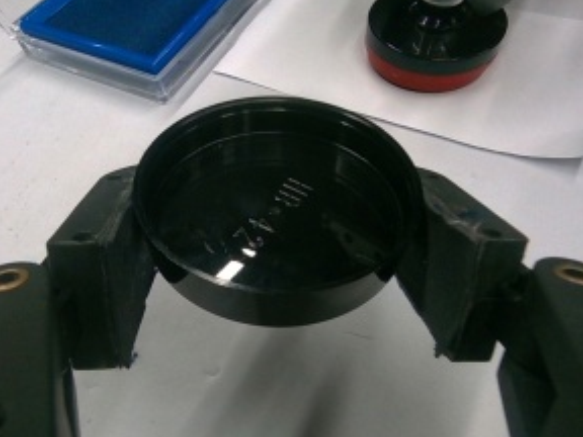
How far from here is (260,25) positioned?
0.213 metres

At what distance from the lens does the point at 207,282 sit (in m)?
0.065

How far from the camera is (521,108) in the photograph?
6.98 inches

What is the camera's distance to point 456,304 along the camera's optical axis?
0.072 m

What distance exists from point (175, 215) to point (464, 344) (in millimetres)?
57

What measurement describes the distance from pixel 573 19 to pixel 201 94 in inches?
6.53

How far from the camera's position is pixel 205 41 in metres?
0.199

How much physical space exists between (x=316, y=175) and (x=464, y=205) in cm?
2.9

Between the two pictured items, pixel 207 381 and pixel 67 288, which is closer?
pixel 67 288

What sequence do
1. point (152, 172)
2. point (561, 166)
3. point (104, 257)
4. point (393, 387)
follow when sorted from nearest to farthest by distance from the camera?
point (104, 257) < point (152, 172) < point (393, 387) < point (561, 166)

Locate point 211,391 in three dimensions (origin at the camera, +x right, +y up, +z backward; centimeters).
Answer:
(-2.3, -4.9, -12.2)

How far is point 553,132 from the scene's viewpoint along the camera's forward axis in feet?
0.558

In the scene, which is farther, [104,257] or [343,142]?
[343,142]

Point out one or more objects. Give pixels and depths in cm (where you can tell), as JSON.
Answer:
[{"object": "white paper sheet", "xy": [527, 79], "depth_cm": 18.6}, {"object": "round black cap", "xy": [274, 213], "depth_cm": 8.9}, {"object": "red ring", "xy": [428, 79]}]

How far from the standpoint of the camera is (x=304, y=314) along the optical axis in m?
0.070

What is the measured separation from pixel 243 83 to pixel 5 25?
145 millimetres

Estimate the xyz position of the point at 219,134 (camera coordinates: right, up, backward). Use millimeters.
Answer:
(-15, 18, -92)

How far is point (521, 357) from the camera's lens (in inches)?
2.57
